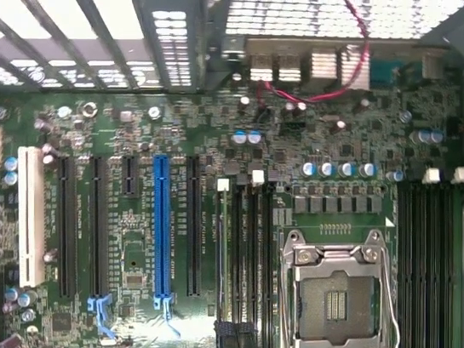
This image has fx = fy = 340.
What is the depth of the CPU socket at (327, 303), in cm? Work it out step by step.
Real size ≈ 7.4 cm
Endpoints: (285, 303), (392, 303)
Apparent size = 392 - 285 = 107 px
Distance from the camera = focal length * real size / apparent size = 340 * 7.4 / 107 = 23.5 cm
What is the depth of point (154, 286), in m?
0.223
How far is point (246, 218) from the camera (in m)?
0.226
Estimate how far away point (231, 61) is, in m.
0.212
